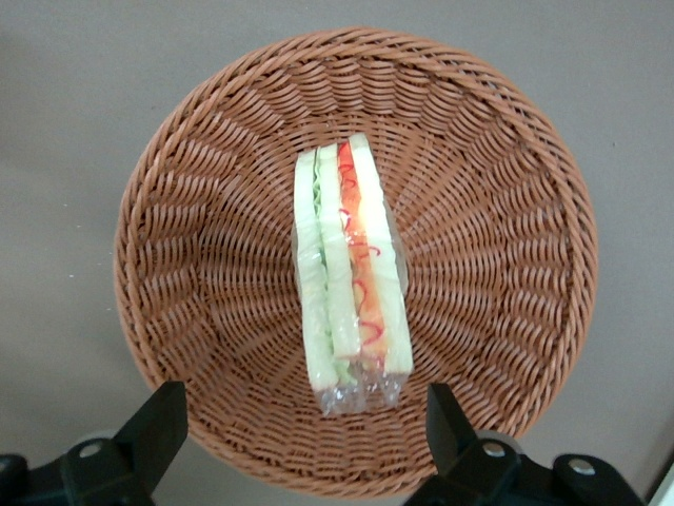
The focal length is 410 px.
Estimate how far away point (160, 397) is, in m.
0.133
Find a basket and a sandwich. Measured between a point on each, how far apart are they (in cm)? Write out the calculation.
Basket: pixel (189, 199), depth ≈ 26.5 cm
Sandwich: pixel (348, 274), depth ≈ 19.7 cm
Gap in the image plane ≈ 11.2 cm
Depth gap = 26.5 − 19.7 = 6.8 cm
Straight-line distance = √(gap in the image plane² + depth gap²) = √(11.2² + 6.8²) = 13.1 cm
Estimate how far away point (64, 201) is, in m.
0.292
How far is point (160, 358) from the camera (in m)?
0.263
